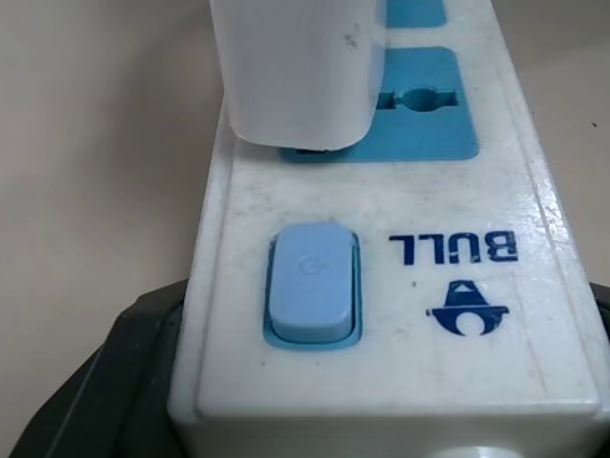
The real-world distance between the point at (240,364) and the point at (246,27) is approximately 0.043 meters.
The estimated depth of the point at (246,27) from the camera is 0.076 meters.
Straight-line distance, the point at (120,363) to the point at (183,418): 0.010 meters.
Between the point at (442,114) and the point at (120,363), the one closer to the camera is the point at (120,363).
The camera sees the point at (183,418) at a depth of 0.070 meters.
